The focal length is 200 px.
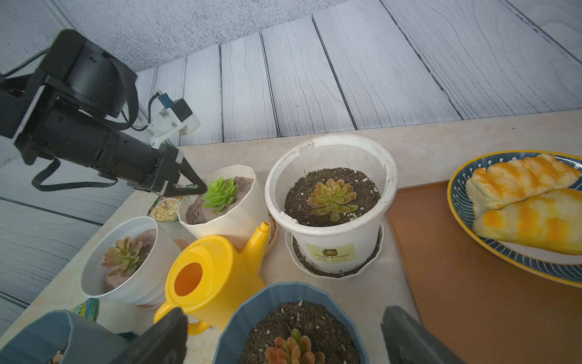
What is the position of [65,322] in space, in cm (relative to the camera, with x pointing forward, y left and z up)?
(28.8, 31.4, -16.9)

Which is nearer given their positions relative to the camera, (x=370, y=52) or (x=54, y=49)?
(x=54, y=49)

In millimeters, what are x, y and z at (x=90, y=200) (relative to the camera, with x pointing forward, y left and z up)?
(638, 617, -19)

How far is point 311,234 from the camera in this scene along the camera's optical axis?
0.22 m

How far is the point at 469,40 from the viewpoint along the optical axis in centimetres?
37.5

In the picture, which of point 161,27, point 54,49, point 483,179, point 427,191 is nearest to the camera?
point 54,49

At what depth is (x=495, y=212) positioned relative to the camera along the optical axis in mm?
267

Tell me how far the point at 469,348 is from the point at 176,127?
1.520 feet

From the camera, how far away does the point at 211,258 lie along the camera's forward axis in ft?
0.84

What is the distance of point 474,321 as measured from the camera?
0.24 metres

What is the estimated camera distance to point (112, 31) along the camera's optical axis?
0.60 metres

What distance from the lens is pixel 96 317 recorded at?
16.07 inches

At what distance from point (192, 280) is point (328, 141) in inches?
10.33

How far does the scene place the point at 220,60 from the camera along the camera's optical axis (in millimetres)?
569

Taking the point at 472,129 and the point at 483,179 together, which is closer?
the point at 483,179

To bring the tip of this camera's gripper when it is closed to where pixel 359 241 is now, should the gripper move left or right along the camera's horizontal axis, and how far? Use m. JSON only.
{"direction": "right", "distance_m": 0.089}

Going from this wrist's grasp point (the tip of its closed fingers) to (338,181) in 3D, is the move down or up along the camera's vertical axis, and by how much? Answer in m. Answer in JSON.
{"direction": "up", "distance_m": 0.067}

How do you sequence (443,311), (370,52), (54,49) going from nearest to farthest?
(54,49), (443,311), (370,52)

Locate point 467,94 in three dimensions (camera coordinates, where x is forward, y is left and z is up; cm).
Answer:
(42.3, -37.6, 19.3)

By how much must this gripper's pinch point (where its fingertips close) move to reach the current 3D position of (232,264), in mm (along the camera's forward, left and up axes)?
(157, 68, -30)

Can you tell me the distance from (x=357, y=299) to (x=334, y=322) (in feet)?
0.35

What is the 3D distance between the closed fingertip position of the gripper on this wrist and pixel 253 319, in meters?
0.15

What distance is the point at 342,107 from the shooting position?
0.53m

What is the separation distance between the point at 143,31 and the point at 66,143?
53.3 centimetres

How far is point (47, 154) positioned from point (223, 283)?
0.24 m

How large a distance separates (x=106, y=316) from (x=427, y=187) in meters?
0.66

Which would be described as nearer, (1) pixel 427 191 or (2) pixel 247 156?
(1) pixel 427 191
